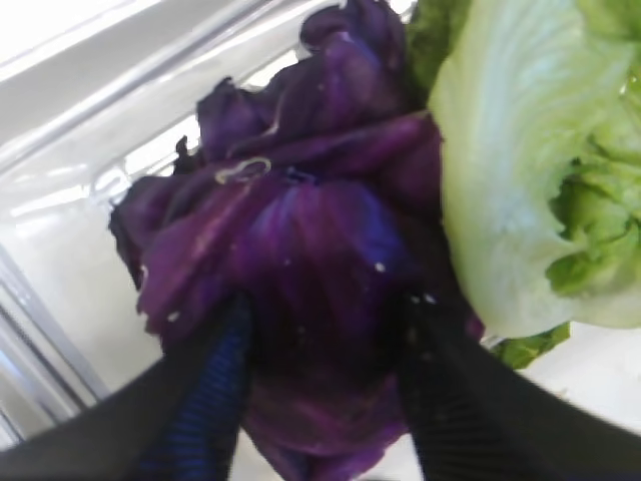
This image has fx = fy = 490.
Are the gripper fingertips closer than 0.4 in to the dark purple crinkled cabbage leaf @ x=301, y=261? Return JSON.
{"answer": false}

